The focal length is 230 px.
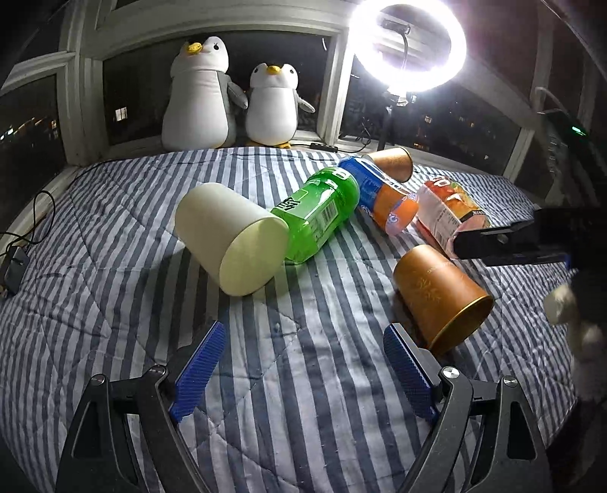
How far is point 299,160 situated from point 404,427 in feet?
1.441

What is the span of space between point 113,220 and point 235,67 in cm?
44.0

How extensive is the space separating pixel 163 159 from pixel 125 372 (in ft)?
1.348

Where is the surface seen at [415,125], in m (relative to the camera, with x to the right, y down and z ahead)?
(0.348, -0.421, 0.589)

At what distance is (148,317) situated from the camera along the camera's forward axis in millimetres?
163

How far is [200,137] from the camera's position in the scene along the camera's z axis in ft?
1.323

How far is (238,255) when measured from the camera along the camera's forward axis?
0.533 ft

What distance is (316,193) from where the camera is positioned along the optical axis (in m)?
0.225

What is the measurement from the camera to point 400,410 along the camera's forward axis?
0.135 m

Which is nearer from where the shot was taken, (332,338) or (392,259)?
(332,338)

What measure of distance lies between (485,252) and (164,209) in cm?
34.9

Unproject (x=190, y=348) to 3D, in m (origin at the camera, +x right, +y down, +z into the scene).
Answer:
(-0.047, 0.037, 0.084)

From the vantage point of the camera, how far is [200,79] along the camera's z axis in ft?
1.077

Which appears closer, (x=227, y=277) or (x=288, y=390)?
(x=288, y=390)

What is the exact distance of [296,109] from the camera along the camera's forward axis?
44.8 centimetres

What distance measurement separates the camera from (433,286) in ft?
0.537

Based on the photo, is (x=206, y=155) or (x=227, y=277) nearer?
(x=227, y=277)
